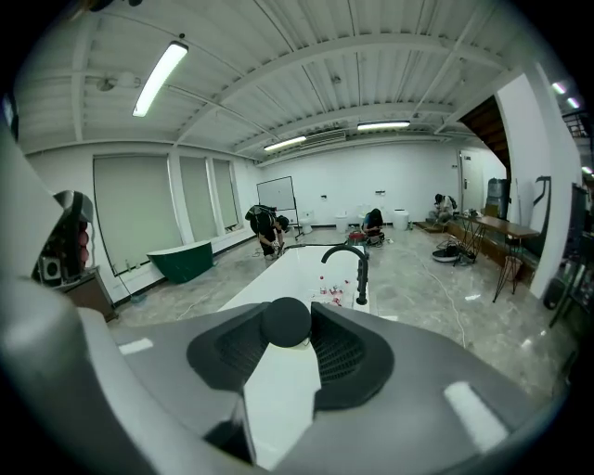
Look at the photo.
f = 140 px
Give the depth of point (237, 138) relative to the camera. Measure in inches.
126.0 inches
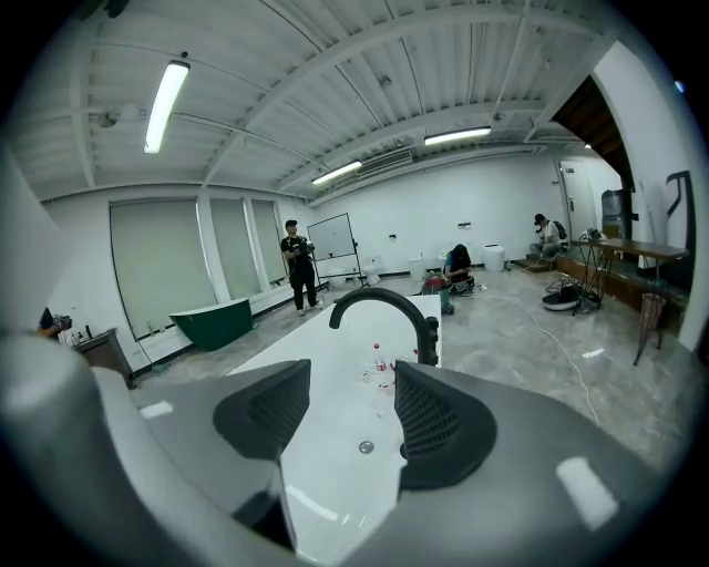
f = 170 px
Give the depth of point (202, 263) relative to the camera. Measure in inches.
98.2 inches
